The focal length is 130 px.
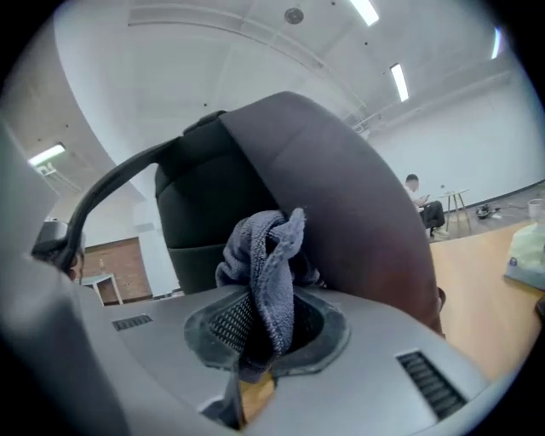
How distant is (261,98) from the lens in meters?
2.10

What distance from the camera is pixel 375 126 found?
254.6 centimetres

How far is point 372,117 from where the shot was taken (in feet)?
7.82

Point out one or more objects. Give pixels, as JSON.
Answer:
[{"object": "cloth", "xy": [267, 251]}, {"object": "backpack", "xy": [349, 195]}]

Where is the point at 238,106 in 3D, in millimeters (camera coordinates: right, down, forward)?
(-637, -2269, 2144)

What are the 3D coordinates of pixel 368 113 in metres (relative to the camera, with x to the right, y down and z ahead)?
(2.914, -3.035, 2.649)

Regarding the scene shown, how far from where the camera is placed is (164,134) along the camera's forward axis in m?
2.02

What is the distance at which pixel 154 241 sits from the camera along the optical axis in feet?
7.39

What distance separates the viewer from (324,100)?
7.739 feet

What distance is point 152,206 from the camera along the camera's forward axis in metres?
2.27

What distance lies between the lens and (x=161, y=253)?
2.31 m
